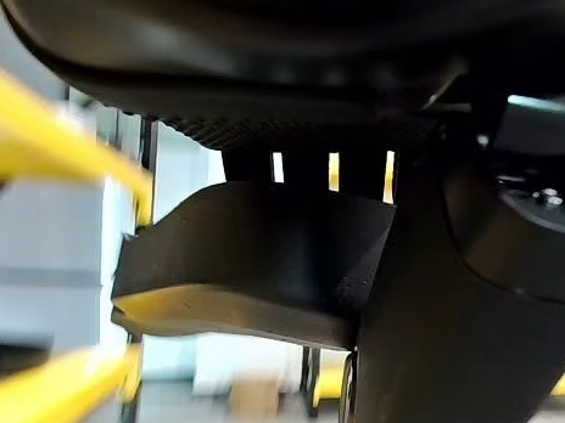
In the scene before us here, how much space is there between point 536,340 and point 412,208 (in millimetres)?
30

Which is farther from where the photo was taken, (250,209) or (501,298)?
(250,209)

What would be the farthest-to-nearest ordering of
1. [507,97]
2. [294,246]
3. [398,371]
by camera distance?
[294,246] > [398,371] > [507,97]

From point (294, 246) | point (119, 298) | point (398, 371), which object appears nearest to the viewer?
point (398, 371)

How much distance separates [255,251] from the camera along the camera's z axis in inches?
4.23

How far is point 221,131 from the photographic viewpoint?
0.086m

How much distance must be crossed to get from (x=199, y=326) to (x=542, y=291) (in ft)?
0.318

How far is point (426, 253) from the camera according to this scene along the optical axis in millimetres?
60

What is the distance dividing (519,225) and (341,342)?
0.203 ft

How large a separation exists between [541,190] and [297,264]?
0.218ft

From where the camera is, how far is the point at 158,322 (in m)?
0.127

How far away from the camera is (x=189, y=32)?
5.3 centimetres

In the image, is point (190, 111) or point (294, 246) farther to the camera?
point (294, 246)

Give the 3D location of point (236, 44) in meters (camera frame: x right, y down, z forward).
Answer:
(-0.006, -0.023, 0.053)

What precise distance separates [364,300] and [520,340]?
4.2 cm

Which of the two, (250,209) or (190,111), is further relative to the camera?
(250,209)

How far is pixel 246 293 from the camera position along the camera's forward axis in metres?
0.102

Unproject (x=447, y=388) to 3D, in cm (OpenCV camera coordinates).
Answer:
(3.1, 3.4, 6.6)

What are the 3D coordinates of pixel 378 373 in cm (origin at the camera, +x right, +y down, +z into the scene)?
(2.0, 3.5, 7.7)

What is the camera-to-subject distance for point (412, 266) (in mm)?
64

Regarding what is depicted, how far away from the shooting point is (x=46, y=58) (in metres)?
0.062

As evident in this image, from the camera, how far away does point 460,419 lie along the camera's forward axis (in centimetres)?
6.8
